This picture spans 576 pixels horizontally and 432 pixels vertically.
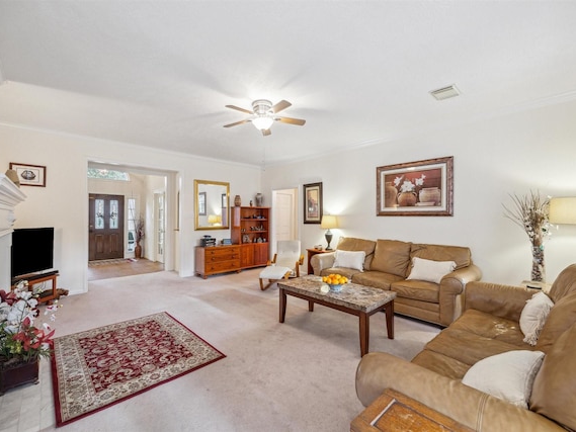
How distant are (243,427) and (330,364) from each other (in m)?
0.96

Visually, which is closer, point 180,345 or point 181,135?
point 180,345

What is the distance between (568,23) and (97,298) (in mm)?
5955

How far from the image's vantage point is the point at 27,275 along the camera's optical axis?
3.63 metres

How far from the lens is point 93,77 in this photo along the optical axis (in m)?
2.45

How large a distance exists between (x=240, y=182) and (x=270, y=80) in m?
4.25

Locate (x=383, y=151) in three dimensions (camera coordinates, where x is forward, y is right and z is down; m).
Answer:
(4.52, 1.61, -1.10)

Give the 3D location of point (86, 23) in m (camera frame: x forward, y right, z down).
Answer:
(1.79, -1.40, -1.33)

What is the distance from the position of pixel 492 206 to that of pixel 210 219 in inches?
203

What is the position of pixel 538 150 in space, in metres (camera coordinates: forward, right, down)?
(3.13, 2.89, -0.76)

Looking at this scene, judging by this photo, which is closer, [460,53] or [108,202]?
[460,53]

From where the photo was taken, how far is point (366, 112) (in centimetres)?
337

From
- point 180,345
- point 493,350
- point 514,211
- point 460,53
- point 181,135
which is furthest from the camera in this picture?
point 181,135

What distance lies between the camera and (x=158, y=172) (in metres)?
5.71

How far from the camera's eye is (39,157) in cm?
394

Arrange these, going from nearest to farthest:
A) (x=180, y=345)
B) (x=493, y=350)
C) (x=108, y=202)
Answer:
1. (x=493, y=350)
2. (x=180, y=345)
3. (x=108, y=202)

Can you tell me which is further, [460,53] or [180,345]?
[180,345]

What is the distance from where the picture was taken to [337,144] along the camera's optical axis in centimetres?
484

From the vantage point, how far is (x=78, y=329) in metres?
2.95

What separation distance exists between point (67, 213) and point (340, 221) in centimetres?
470

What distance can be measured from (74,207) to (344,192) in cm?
469

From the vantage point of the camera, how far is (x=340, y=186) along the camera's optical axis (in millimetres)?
5122

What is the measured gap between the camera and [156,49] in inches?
80.9
